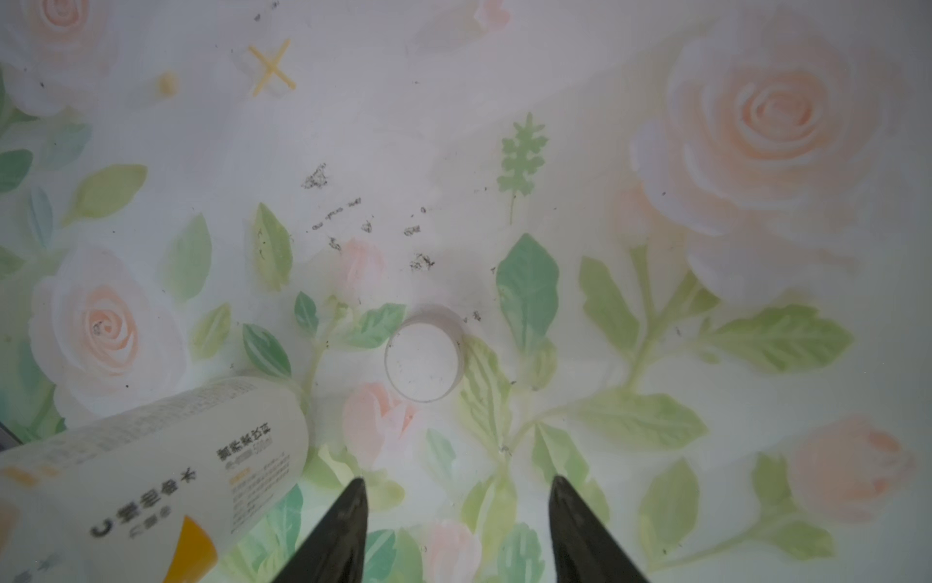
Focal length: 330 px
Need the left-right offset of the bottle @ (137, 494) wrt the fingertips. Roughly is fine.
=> 10 cm to the left
